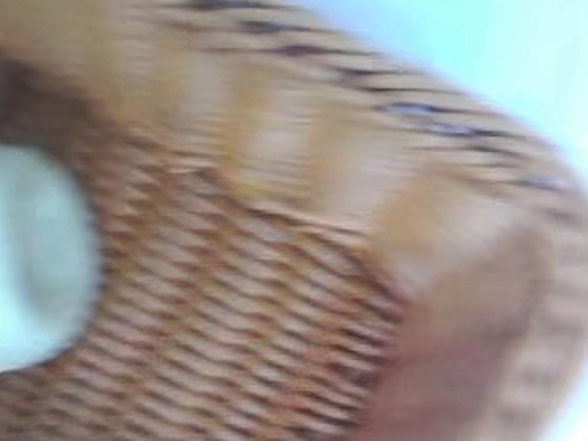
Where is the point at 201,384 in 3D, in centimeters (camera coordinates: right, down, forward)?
(-2.6, 4.7, 27.8)

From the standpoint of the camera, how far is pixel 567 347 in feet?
0.644

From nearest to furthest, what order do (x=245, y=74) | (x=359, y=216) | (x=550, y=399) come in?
(x=550, y=399) → (x=245, y=74) → (x=359, y=216)

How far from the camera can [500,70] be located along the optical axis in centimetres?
28.9

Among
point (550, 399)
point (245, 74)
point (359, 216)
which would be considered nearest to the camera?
point (550, 399)

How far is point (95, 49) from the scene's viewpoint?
0.848ft

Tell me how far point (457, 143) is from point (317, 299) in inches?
3.46

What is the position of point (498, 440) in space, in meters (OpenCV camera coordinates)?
(0.040, 0.043, 0.195)

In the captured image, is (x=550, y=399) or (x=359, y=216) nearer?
(x=550, y=399)

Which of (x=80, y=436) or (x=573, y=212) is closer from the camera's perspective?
(x=573, y=212)

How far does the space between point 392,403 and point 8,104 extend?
14.0 centimetres

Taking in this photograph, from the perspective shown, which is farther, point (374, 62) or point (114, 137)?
point (114, 137)

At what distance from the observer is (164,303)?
0.281m

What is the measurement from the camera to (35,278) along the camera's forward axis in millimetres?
266

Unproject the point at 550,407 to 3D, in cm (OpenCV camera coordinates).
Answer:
(5.0, 3.7, 19.5)

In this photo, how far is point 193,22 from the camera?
220 mm

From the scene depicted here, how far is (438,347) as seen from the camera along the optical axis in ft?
0.828

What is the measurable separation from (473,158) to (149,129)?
0.361 ft

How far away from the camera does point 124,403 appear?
277mm

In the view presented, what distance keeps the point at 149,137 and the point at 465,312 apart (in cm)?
10.5

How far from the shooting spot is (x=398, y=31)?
0.957 ft

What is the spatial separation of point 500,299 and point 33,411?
0.448ft

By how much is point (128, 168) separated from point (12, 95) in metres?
0.040
